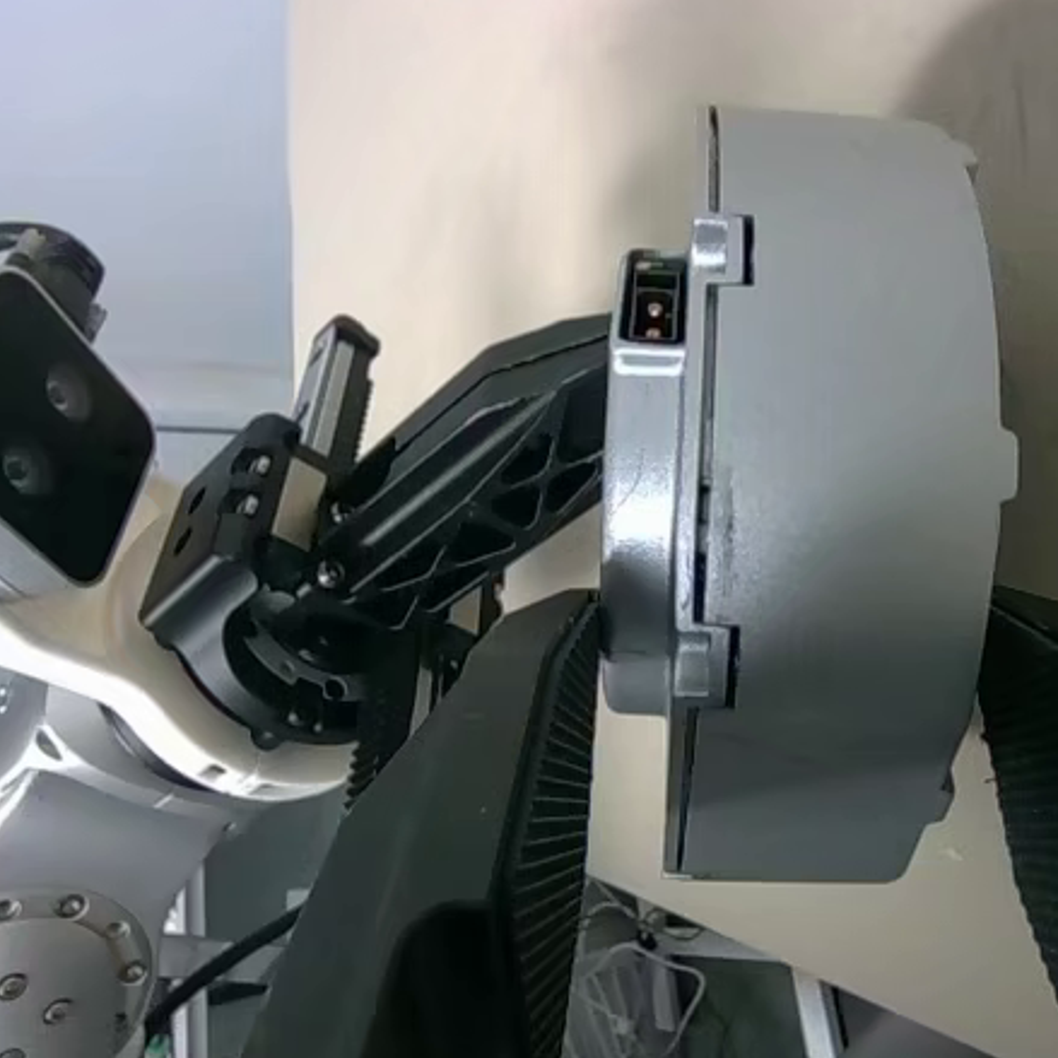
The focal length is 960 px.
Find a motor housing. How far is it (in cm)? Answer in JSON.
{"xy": [854, 420], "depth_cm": 8.0}
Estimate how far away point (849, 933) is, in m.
0.150
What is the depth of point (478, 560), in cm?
15.2
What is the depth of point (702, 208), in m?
0.090
